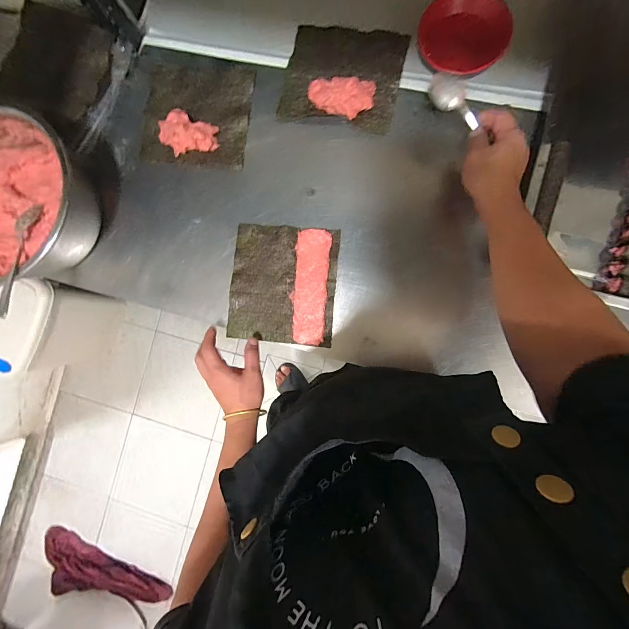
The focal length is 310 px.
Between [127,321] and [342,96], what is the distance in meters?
1.341

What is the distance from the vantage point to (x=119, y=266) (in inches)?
22.83

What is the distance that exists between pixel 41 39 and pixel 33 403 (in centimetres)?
137.6

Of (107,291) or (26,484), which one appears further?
(26,484)

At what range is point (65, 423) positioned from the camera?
4.631 ft

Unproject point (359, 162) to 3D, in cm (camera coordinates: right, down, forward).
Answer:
(7.7, -26.1, 53.2)

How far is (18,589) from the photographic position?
1404mm

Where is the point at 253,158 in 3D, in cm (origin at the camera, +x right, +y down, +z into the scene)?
(-11.0, -28.3, 56.1)

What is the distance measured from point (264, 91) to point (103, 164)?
0.329 m

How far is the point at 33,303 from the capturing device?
1.020 meters

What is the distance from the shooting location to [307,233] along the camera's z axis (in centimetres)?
53.1

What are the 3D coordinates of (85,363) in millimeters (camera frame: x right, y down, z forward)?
(-1027, 221, 1386)

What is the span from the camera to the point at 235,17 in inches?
25.04

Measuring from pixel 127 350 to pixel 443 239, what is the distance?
1456mm

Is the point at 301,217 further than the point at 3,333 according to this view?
No

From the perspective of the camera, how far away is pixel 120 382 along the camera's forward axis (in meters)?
1.448

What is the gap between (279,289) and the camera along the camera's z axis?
0.542m

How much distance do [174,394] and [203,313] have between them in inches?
41.20

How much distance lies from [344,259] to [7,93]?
2.289ft

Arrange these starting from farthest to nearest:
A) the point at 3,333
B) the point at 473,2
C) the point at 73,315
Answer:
the point at 73,315 → the point at 3,333 → the point at 473,2

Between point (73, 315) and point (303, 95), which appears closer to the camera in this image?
point (303, 95)

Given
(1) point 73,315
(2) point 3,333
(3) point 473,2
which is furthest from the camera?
(1) point 73,315

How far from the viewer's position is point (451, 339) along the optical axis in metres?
0.514
